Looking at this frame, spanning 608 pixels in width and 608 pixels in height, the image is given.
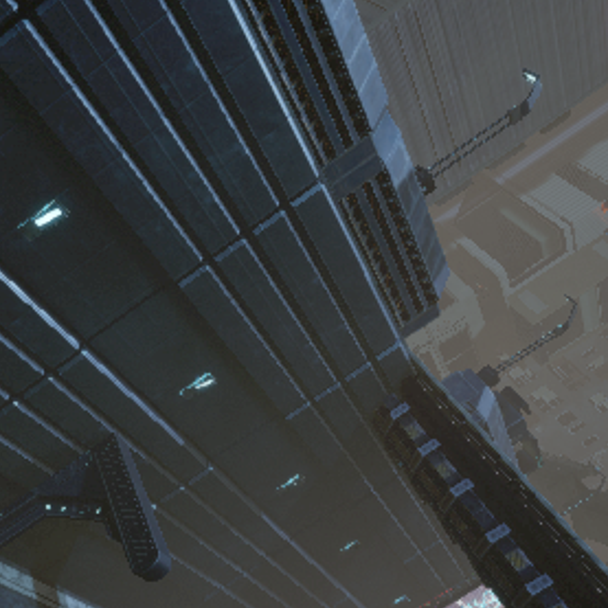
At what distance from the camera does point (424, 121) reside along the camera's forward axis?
99.1 feet

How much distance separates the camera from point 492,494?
17.6 meters

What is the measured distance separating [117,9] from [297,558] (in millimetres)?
18887

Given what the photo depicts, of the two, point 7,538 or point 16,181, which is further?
point 7,538

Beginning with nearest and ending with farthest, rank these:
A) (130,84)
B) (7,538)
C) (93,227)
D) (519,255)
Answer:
(130,84)
(93,227)
(7,538)
(519,255)

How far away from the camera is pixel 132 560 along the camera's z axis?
45.7 ft

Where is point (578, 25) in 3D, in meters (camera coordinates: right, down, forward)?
(10.19, -10.77, 30.81)

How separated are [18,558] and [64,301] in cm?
861

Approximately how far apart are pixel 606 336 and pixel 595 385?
625cm

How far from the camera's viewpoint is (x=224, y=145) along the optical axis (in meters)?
13.0

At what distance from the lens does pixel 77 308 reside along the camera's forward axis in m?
13.7

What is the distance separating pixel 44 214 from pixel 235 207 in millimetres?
3777

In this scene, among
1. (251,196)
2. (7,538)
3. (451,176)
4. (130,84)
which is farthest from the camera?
(451,176)

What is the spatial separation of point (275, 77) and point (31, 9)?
15.1 ft

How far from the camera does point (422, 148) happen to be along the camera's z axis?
3078cm

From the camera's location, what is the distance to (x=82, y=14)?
10363 mm

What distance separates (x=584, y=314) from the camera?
56409 millimetres

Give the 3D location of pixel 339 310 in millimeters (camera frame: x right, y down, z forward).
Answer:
(684, 185, 17231)

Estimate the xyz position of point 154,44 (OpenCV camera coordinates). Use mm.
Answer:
(-2451, -4145, 11217)

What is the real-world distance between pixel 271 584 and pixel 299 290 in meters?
13.0

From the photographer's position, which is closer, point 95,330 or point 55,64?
point 55,64

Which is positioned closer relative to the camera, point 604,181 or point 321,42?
point 321,42

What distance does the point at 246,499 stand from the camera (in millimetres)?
20564
